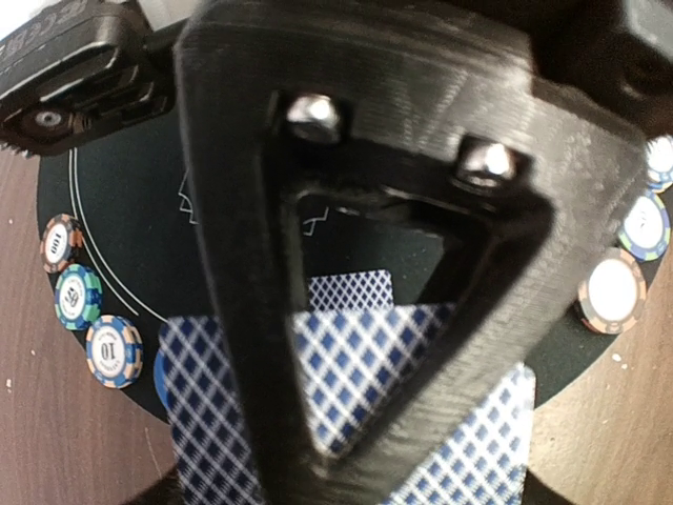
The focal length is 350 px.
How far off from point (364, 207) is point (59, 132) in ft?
0.270

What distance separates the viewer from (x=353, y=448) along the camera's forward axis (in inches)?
1.95

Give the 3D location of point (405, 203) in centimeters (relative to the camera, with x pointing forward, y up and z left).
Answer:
(6.8, 1.2, -1.2)

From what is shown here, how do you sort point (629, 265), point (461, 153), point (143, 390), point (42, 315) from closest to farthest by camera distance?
point (461, 153)
point (629, 265)
point (143, 390)
point (42, 315)

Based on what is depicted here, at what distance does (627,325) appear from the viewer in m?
0.123

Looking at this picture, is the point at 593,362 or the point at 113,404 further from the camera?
the point at 113,404

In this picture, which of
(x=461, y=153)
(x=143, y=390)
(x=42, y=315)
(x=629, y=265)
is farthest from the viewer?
(x=42, y=315)

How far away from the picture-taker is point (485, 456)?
0.178 ft

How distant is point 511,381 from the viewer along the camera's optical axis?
55 millimetres

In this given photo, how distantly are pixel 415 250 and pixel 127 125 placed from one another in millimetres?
122

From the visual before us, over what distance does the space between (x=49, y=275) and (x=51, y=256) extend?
20mm

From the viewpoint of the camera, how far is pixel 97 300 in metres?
0.173

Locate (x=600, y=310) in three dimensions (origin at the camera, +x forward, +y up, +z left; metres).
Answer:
(0.127, -0.021, -0.112)

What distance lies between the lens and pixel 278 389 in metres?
0.046

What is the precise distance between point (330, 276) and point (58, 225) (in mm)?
189

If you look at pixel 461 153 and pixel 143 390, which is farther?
pixel 143 390

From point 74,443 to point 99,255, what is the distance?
0.430ft

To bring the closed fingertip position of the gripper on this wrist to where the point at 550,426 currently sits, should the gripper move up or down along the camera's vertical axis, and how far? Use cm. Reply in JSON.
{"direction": "down", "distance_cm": 2.3}

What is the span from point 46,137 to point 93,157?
169 mm

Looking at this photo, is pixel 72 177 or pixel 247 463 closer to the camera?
pixel 247 463

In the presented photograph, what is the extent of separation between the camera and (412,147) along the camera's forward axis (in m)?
0.038

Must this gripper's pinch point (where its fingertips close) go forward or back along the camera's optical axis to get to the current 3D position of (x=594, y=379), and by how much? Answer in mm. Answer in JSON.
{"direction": "forward", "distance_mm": 40}

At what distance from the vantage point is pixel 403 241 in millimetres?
156

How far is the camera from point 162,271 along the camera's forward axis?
0.173 meters

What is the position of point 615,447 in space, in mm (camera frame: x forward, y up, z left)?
(125, -92, -135)

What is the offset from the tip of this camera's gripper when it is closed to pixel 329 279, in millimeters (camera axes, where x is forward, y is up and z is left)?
(64, 46, 8)

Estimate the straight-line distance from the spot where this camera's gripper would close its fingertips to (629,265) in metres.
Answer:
0.144
